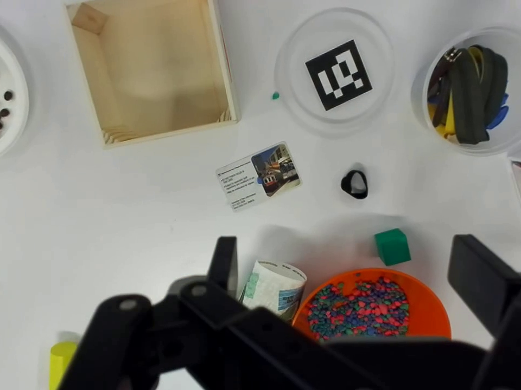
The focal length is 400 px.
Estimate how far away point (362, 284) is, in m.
0.482
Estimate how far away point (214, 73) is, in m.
0.422
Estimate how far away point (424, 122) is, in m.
0.429
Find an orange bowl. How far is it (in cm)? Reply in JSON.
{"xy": [428, 320], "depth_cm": 46.4}
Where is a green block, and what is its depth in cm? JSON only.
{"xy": [392, 241], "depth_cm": 45.1}
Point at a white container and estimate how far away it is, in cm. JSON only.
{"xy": [508, 39], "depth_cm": 35.3}
